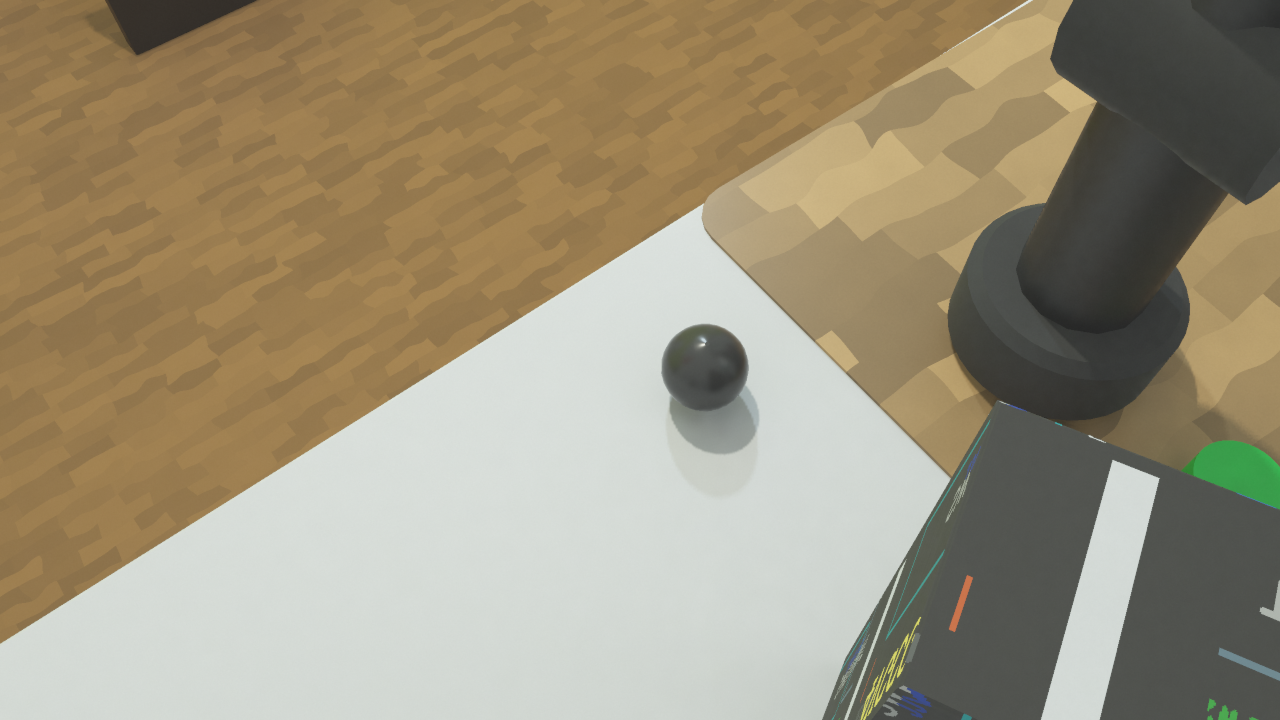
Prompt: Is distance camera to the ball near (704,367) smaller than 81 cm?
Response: Yes.

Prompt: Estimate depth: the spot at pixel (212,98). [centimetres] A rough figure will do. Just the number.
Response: 147

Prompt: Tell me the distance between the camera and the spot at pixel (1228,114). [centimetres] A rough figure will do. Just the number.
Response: 25

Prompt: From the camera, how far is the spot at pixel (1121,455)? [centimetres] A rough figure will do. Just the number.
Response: 18

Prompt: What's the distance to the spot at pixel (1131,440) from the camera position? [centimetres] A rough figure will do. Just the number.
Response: 36

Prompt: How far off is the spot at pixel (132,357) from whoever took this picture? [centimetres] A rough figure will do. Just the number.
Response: 125

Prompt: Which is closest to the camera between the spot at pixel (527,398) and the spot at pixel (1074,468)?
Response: spot at pixel (1074,468)

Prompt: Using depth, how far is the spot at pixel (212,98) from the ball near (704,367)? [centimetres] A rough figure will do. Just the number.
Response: 133

